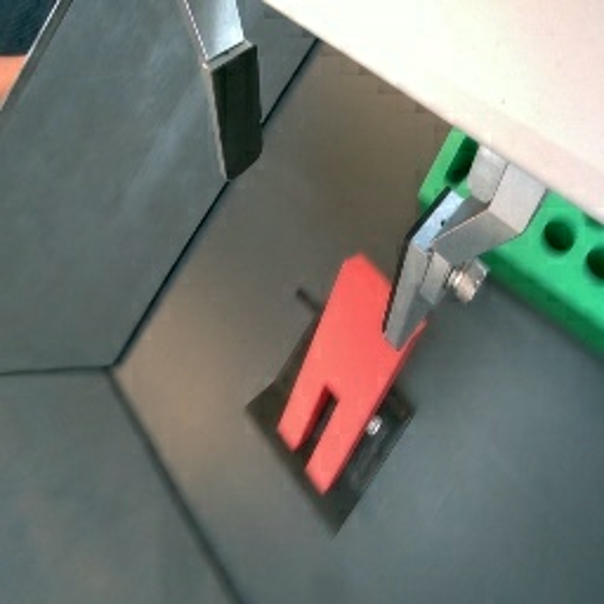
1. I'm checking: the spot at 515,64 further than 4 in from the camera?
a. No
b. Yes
a.
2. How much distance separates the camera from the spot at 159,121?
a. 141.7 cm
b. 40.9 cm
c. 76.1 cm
b.
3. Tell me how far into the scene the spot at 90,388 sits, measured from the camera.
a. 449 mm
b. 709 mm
a.
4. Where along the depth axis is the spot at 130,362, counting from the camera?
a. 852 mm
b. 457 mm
b.
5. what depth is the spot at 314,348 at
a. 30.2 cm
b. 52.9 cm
a.
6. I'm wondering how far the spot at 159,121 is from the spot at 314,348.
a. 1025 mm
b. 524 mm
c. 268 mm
c.
